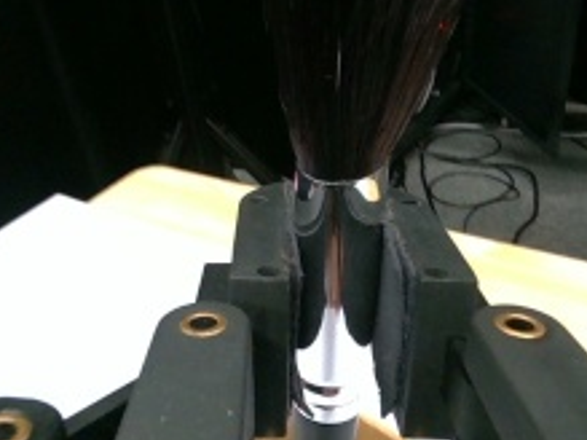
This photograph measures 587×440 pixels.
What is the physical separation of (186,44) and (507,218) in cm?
91.2

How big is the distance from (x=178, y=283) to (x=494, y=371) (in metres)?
0.315

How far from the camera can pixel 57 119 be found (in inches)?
46.46

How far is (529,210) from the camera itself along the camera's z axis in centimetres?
153.6

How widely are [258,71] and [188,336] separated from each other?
1377 millimetres

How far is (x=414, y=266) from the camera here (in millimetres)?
75

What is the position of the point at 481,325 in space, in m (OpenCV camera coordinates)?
(0.022, 0.013, 0.070)

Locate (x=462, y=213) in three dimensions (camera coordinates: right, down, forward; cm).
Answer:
(44.9, -1.8, 156.9)

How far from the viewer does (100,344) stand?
0.325 meters

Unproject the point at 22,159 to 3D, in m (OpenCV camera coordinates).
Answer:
(-0.535, -0.119, 1.130)

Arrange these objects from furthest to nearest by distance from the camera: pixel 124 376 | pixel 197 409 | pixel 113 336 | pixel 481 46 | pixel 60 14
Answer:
pixel 481 46
pixel 60 14
pixel 113 336
pixel 124 376
pixel 197 409

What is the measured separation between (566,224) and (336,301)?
5.060ft

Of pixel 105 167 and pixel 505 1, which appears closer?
pixel 105 167

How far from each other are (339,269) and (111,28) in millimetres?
1311

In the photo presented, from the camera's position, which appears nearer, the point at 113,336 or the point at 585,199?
the point at 113,336

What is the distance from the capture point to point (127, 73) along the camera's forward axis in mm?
1322

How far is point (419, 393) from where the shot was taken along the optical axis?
79mm

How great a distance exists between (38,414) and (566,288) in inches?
13.45

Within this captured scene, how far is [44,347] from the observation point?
32.9 cm

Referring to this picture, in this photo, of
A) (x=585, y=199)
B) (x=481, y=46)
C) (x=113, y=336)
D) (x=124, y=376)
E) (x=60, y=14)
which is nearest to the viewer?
(x=124, y=376)

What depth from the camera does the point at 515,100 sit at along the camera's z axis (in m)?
1.601

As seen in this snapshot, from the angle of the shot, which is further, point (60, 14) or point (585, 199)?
point (585, 199)

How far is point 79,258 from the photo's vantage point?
39.9 cm
